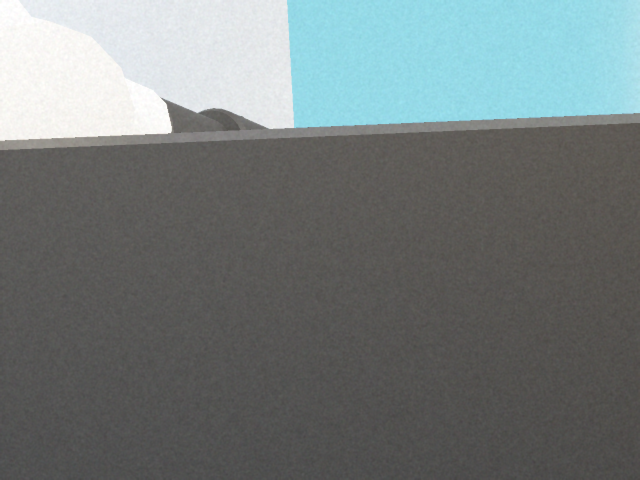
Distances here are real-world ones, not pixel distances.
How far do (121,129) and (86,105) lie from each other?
0.065ft

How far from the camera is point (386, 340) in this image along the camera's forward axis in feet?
1.599

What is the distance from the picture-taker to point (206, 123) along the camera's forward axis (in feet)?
2.077

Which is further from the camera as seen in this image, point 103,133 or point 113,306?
point 103,133

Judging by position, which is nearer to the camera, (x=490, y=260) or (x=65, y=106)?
(x=490, y=260)

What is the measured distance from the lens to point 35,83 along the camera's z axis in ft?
1.729

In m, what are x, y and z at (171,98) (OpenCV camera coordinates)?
(-0.703, -0.670, 5.778)

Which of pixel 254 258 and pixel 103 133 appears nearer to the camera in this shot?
pixel 254 258

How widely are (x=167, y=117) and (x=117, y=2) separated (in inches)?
196.26

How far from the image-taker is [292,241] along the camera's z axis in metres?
0.477

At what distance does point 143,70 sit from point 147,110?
16.770 ft

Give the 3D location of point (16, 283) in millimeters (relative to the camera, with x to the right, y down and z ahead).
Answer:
(-121, 17, 486)

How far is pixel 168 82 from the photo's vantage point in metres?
5.748

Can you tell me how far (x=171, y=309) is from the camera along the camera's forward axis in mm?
487

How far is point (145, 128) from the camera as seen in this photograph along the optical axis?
590 millimetres

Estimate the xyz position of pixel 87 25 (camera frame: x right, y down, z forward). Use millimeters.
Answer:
(-1009, -931, 5293)

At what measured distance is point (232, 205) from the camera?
0.474 metres

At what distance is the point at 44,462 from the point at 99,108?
15.6cm

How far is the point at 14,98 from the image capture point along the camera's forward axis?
0.524 metres

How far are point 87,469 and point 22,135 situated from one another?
146mm
